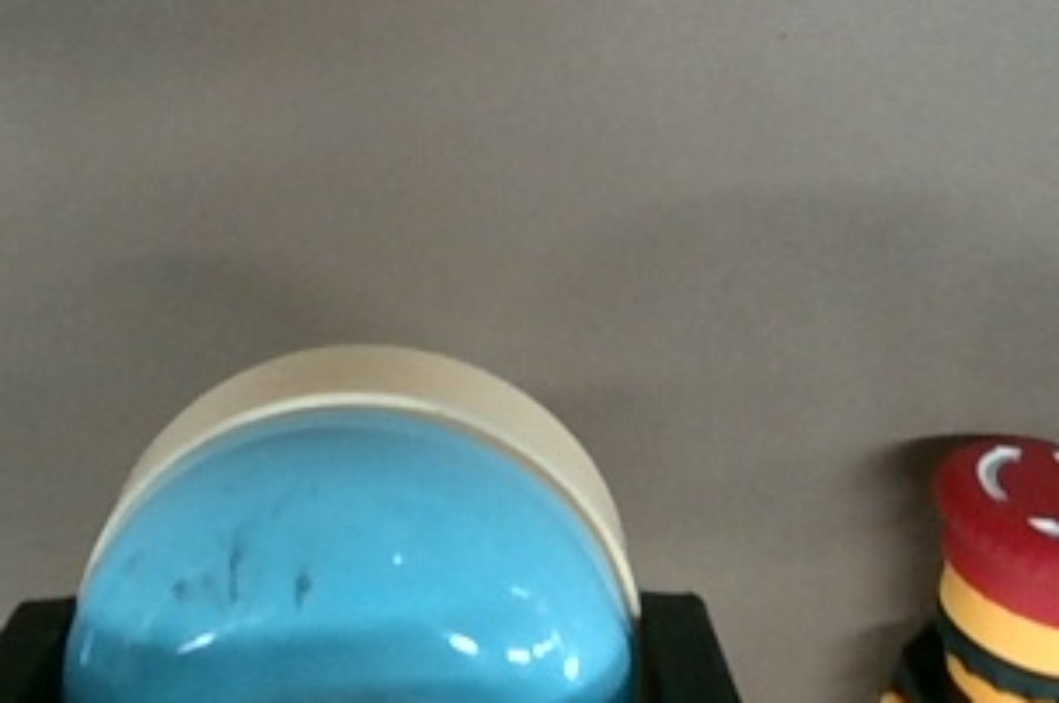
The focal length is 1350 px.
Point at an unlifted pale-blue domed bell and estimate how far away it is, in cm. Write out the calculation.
Pixel: (350, 645)
Edges: (67, 669), (632, 669)
Size in the image = 632 - 67 = 565 px
Physical size ≈ 5.5 cm
Distance = focal length × physical size / size in the image = 1350 × 5.5 / 565 = 13.1 cm
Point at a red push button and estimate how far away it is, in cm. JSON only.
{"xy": [1053, 530], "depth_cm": 20.2}
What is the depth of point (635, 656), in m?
0.14
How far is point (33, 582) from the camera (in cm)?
24.3
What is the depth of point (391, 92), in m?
0.22
